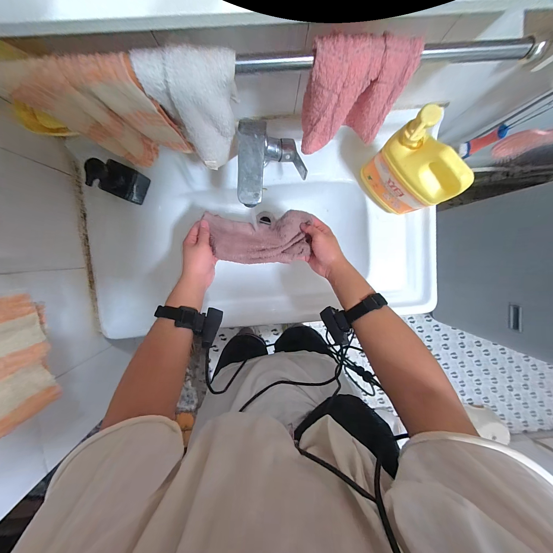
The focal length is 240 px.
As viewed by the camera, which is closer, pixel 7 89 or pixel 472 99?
pixel 7 89

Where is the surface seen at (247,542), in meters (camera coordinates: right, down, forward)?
(-0.023, 0.205, 0.182)

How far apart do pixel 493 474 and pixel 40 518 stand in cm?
38.8

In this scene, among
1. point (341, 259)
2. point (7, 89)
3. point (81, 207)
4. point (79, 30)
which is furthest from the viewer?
point (81, 207)

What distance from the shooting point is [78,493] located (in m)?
0.213

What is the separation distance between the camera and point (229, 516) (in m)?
0.203

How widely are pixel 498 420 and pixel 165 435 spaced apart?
1.738 metres

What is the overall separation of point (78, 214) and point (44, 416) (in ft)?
1.271

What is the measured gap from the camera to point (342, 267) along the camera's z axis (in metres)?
0.438

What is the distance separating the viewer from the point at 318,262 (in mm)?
475

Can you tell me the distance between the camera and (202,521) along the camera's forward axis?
20.2 centimetres

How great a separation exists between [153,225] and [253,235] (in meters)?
0.273

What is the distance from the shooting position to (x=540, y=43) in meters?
0.262

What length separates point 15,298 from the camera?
0.305 metres

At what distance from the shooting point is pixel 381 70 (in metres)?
0.266

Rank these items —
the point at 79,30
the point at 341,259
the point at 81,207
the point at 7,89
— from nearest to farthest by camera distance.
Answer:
1. the point at 79,30
2. the point at 7,89
3. the point at 341,259
4. the point at 81,207

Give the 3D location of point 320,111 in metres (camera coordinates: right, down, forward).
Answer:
(0.056, -0.212, 0.303)

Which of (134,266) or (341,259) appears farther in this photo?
(134,266)

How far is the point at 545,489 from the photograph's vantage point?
0.196 m

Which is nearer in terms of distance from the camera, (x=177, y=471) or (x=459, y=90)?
(x=177, y=471)

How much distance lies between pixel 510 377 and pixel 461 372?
261 millimetres

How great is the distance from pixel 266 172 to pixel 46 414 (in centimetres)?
61.9

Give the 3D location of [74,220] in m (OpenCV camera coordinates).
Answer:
(-0.428, -0.119, 0.501)
